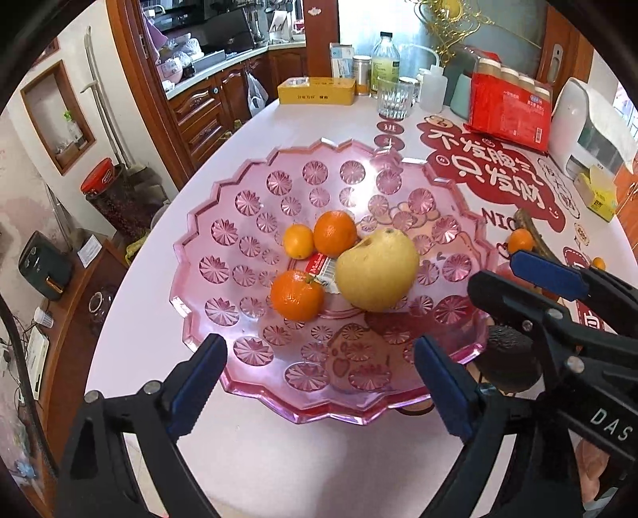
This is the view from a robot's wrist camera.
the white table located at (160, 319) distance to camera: 23 cm.
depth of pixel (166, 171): 102 cm.
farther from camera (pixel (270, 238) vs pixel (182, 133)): Pixel (182, 133).
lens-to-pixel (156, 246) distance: 28 cm.
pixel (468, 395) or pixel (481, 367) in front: Pixel (468, 395).
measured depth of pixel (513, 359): 14 cm.
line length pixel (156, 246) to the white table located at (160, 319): 11 cm.
